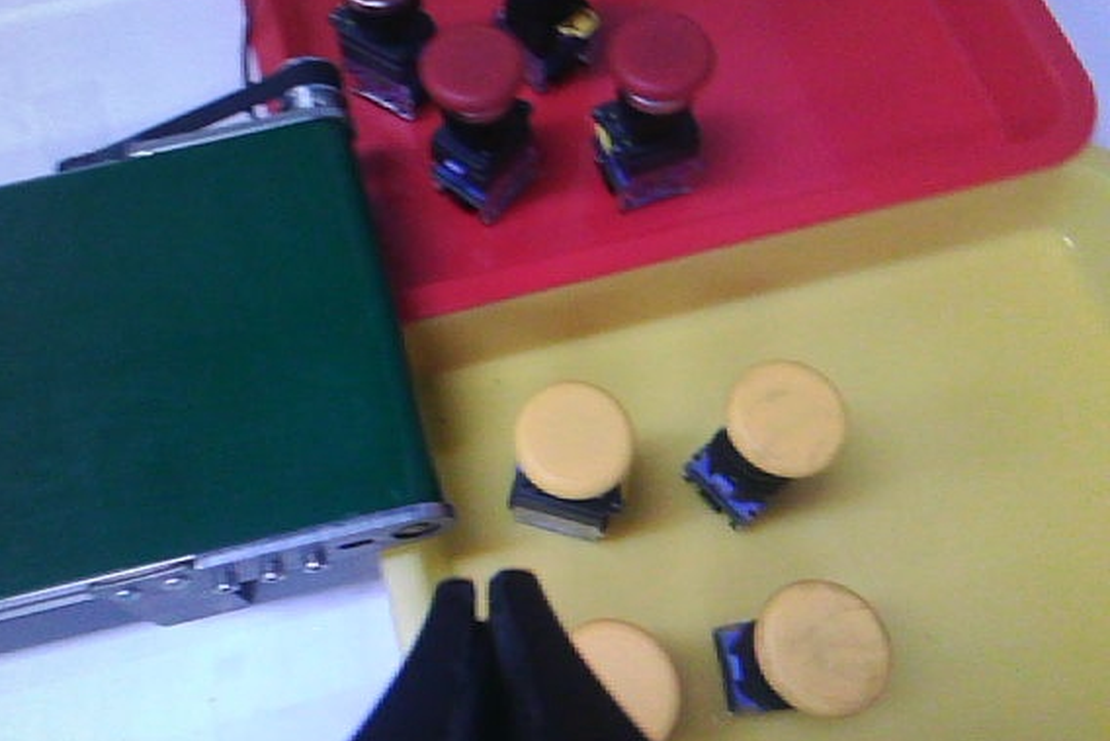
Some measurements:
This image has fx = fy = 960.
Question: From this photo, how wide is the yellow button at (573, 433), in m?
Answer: 0.036

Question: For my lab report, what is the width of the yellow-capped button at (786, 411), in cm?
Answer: 3.7

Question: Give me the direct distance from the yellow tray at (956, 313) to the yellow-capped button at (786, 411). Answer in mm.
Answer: 135

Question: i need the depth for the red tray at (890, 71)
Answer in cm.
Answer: 43.5

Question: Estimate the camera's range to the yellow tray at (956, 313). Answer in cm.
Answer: 38.9

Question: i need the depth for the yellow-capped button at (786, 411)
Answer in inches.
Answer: 11.9

